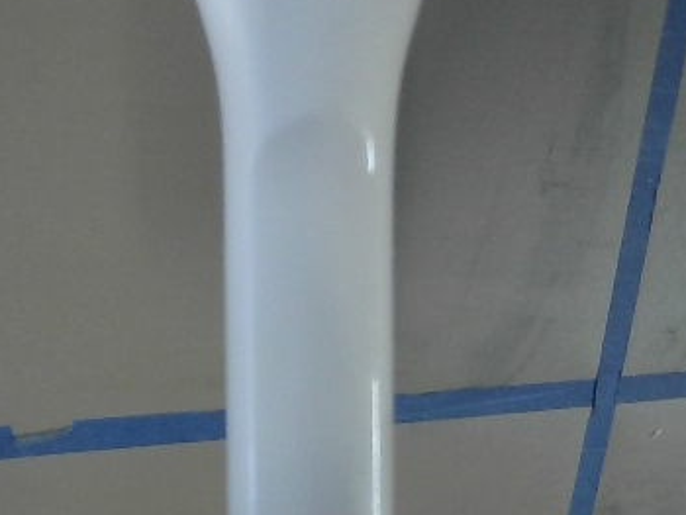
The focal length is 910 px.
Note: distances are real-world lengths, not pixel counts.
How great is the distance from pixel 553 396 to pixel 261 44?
0.220 metres

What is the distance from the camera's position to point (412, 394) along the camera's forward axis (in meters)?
0.281

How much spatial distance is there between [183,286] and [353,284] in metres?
0.133

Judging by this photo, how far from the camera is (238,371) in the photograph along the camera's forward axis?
11.9 cm

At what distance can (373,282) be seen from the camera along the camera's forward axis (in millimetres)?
117

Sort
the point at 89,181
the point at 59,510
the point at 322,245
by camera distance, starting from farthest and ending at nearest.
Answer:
the point at 59,510 → the point at 89,181 → the point at 322,245

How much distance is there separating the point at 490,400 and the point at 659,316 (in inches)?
2.51

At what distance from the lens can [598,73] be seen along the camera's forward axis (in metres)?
0.271

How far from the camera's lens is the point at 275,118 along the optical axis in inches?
4.35

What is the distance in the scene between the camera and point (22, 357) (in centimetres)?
22.9

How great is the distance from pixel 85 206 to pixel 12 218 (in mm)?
18

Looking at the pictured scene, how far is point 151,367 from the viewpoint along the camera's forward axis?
0.803 ft

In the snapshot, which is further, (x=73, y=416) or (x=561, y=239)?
(x=561, y=239)

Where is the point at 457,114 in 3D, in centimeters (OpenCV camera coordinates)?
(3.1, -4.0, 25.8)

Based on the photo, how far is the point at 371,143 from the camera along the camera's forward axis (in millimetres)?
114

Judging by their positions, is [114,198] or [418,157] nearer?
[114,198]

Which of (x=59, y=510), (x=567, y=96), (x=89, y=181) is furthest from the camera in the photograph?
(x=567, y=96)

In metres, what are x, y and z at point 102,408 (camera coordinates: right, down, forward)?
(-0.066, 0.041, 0.243)

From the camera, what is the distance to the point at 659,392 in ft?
1.048

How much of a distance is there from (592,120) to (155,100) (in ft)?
0.426

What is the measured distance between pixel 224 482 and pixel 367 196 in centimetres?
17.2

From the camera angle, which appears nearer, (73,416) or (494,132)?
(73,416)

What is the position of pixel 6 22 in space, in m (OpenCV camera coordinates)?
(-0.078, -0.055, 0.205)
